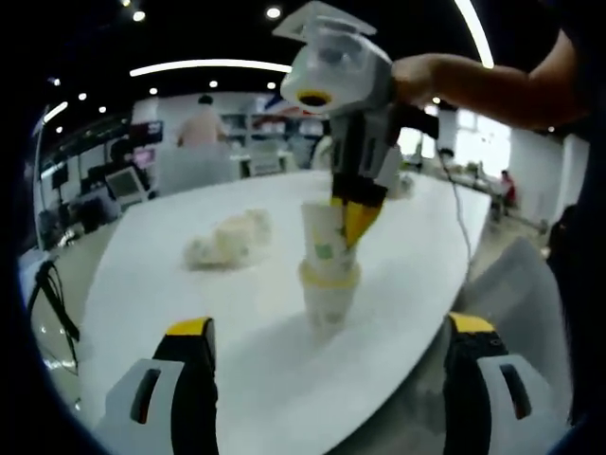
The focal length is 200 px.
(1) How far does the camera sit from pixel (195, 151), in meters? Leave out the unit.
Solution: 0.928
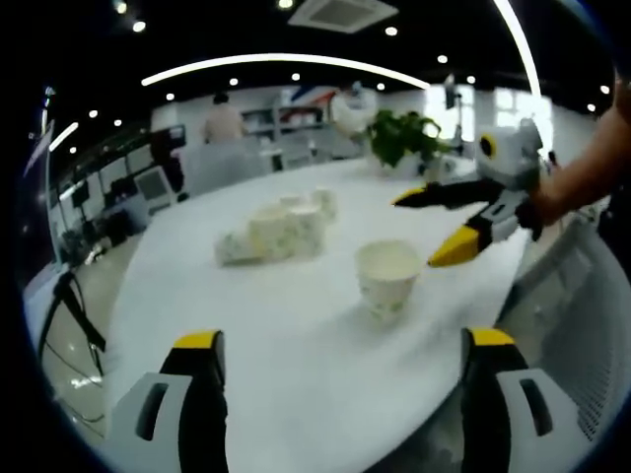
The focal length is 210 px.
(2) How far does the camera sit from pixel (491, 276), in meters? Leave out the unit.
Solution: 0.283
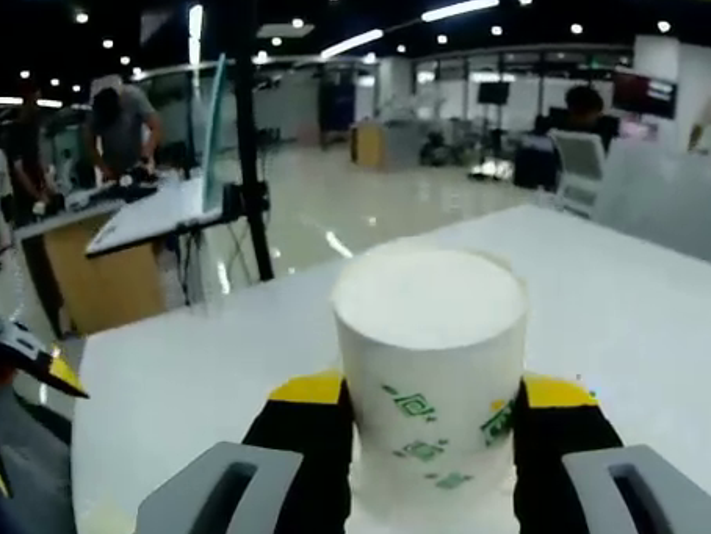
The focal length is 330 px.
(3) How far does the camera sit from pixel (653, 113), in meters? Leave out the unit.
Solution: 1.596
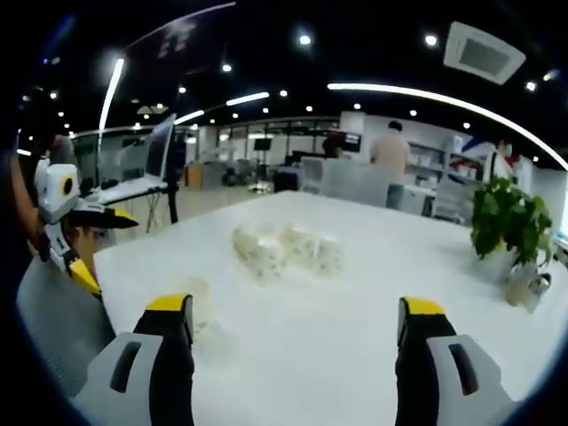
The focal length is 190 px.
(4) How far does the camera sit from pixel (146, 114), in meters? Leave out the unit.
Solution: 3.875
